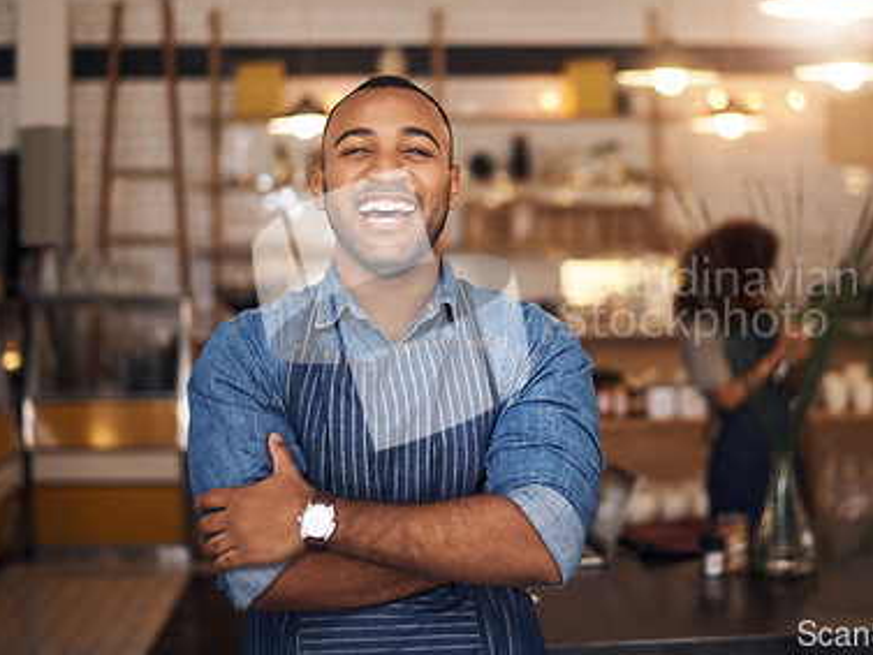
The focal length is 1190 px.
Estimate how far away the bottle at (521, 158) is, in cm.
746.9
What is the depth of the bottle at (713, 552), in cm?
273.4
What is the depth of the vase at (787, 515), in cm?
272.3
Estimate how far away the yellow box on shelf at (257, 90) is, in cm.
734.0
